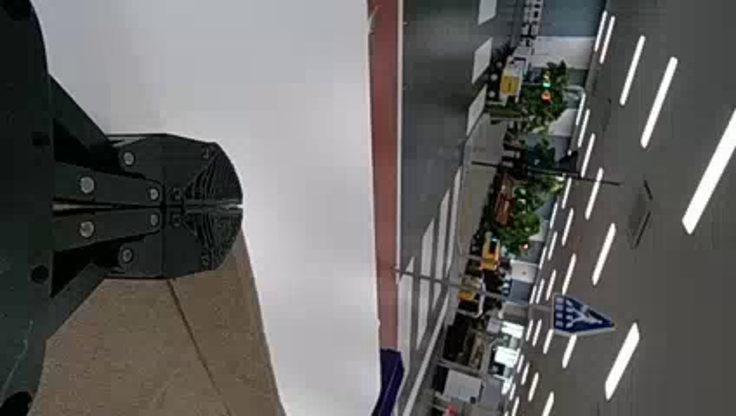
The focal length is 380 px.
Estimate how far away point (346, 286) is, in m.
0.71
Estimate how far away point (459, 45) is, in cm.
499.7
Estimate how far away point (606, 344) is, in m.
5.58
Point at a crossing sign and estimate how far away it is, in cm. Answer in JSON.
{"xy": [578, 321], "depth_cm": 321.4}
